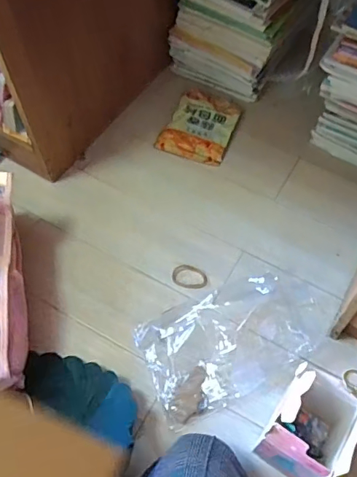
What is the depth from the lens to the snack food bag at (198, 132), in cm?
101.6
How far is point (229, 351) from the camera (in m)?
0.733
